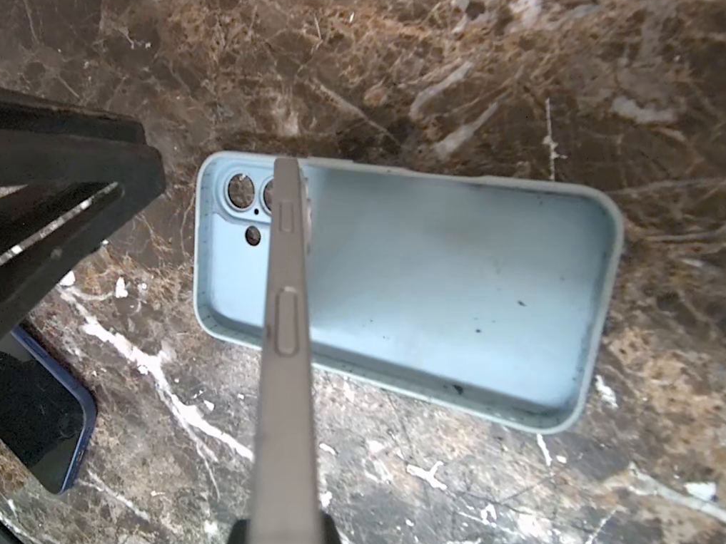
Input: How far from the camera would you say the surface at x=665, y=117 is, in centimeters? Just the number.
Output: 15.2
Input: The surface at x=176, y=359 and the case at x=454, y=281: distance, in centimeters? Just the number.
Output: 13.3
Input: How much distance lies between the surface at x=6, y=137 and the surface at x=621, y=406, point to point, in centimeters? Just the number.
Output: 19.6
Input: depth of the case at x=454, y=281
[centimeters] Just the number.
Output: 17.5
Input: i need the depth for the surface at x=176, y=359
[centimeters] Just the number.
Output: 21.9
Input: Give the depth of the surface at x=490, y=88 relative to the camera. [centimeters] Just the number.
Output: 16.4
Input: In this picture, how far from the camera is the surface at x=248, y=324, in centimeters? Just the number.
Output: 20.3
